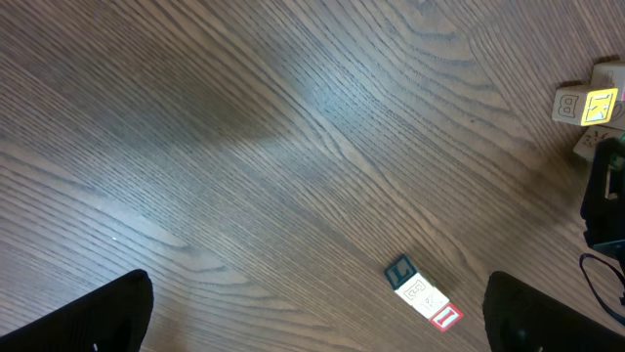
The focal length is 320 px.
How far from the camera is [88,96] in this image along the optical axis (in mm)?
223

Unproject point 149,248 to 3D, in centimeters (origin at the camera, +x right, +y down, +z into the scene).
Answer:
(-14.3, 6.3, 27.5)

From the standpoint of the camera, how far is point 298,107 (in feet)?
0.832

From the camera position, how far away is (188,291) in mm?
298

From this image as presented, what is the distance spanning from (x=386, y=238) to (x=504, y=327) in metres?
0.239

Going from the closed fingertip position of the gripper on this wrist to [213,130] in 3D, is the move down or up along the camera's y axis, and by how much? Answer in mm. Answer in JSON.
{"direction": "up", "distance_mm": 70}

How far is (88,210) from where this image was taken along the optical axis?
0.253 meters

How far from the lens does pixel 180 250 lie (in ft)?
0.921

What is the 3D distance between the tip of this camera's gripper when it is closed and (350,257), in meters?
0.231

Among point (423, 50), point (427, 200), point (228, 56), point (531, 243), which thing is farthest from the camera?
point (531, 243)

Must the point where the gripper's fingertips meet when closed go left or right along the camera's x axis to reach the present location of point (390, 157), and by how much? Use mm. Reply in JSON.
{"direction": "right", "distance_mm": 69}

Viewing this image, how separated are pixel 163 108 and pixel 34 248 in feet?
0.528

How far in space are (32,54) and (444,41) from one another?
298mm

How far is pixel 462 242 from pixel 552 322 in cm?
29.4

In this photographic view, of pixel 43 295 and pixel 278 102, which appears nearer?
pixel 278 102

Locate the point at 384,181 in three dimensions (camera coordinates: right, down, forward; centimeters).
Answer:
(6.5, 0.4, 29.3)

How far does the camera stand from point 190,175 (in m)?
0.258

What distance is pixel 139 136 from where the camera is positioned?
0.785ft

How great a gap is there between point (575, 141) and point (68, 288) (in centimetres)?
49.9

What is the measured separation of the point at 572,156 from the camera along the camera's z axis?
324 mm

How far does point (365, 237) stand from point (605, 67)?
0.863ft

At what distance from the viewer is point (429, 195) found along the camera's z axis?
308 mm

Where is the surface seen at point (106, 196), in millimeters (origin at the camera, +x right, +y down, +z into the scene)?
(-165, 15, 251)

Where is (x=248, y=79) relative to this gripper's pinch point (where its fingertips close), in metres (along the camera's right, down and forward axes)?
(-0.049, -0.107, 0.144)

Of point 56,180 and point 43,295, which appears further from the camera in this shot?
point 43,295

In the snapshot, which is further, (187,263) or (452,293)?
(452,293)

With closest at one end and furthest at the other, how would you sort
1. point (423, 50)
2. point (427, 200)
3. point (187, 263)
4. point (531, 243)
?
point (423, 50) → point (187, 263) → point (427, 200) → point (531, 243)
